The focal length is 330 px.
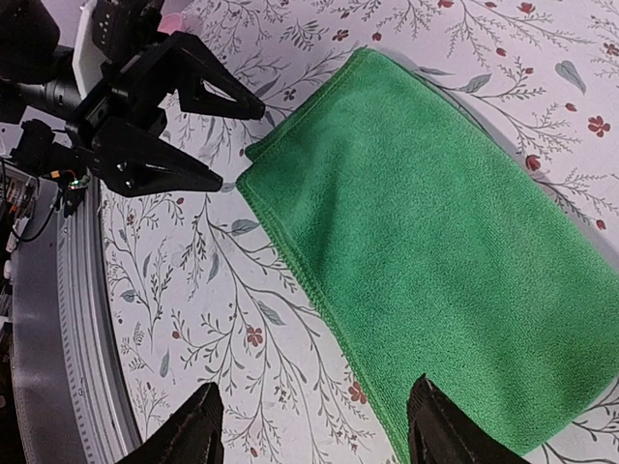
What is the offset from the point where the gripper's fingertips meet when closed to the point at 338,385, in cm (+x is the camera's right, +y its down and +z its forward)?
(1.7, 4.7, 10.1)

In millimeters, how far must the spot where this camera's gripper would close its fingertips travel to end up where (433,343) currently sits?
94

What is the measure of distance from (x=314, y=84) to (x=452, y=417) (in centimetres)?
27.2

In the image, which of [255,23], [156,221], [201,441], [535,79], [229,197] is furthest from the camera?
[255,23]

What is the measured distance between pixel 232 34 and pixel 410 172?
325 millimetres

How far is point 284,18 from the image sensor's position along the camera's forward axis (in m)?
0.33

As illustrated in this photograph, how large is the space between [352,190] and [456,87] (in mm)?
112

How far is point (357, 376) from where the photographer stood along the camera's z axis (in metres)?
0.17

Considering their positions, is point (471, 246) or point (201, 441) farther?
point (471, 246)

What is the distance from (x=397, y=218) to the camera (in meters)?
0.19

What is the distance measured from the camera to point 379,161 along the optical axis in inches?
8.10

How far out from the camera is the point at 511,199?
0.521 ft

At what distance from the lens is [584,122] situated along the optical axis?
0.518 feet

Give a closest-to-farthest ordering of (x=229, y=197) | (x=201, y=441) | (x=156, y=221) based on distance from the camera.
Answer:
1. (x=201, y=441)
2. (x=229, y=197)
3. (x=156, y=221)

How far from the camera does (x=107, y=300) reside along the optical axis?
0.34 meters

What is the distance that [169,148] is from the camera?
172 millimetres

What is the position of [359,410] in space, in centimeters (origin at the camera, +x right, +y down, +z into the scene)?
(3.0, 11.3, 18.4)

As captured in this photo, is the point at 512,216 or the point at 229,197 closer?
the point at 512,216

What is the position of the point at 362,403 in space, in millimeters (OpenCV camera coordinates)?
(32, 108, 184)

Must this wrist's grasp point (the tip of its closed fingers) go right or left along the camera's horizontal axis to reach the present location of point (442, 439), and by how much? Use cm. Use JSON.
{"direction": "right", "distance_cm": 3.1}

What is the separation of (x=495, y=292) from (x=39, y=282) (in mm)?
718

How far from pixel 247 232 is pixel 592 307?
24.2cm

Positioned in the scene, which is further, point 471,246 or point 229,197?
point 229,197

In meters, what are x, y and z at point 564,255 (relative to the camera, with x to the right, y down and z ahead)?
(0.131, 0.013, 0.136)

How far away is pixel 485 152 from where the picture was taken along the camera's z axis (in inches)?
6.64

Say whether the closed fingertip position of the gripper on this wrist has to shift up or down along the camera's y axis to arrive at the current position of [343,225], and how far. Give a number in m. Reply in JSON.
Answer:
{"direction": "up", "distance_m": 0.055}

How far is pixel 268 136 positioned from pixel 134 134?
115mm
